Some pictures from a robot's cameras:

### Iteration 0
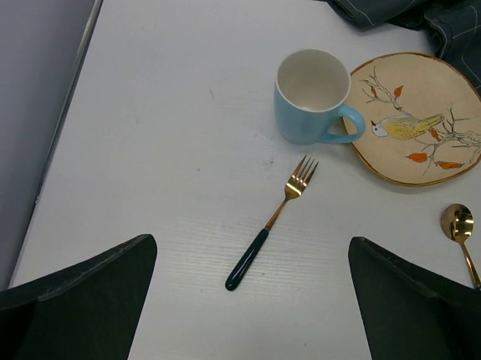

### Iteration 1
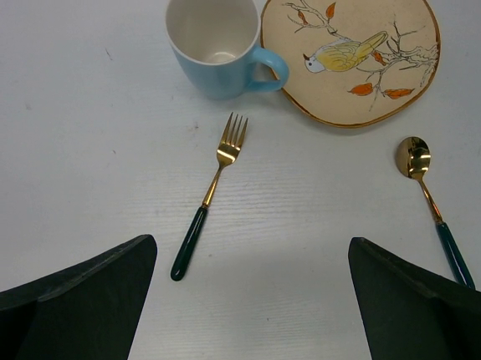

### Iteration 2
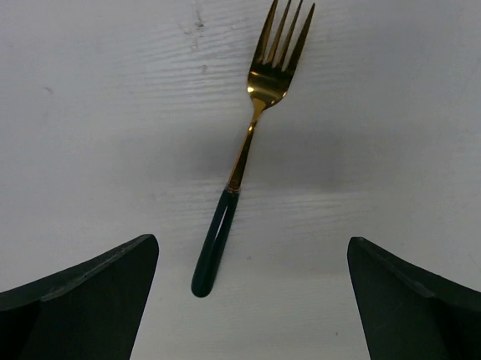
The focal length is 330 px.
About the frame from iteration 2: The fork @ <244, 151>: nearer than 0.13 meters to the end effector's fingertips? Yep.
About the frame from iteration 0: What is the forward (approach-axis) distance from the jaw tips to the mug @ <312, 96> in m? 0.290
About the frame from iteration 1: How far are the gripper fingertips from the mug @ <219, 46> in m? 0.288
